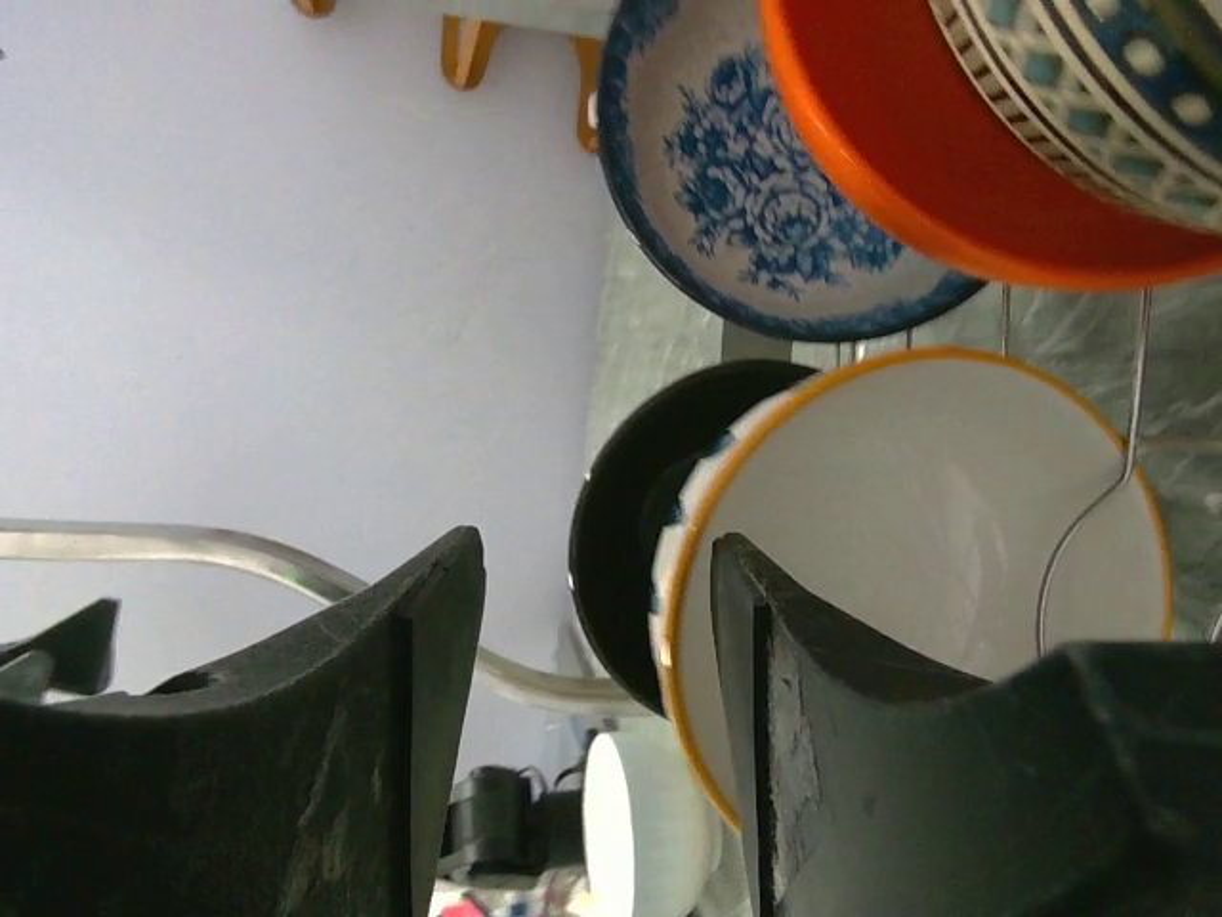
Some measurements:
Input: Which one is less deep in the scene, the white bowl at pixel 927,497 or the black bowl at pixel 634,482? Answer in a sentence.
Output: Pretty sure it's the white bowl.
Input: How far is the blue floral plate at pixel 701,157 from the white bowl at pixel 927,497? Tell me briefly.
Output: approx 12.9 centimetres
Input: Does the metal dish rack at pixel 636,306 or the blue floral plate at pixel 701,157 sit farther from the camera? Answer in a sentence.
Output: The more distant is the metal dish rack.
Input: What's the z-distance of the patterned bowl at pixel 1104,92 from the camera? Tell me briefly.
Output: Depth: 8.2 centimetres.
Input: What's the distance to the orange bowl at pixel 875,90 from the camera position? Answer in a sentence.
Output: That's 12.0 centimetres.
